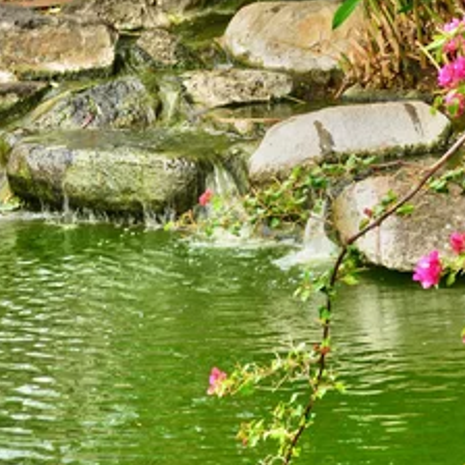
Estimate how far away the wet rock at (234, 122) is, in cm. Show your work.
Endpoints: (208, 111), (265, 130)
Real size: about 29.3 cm
Size in the image = sqrt((265 - 208)^2 + (130 - 111)^2) = 60 px
Focal length: about 1950 px
Distance from the camera = focal length * real size / size in the image = 1950 * 29.3 / 60 = 952.2 cm
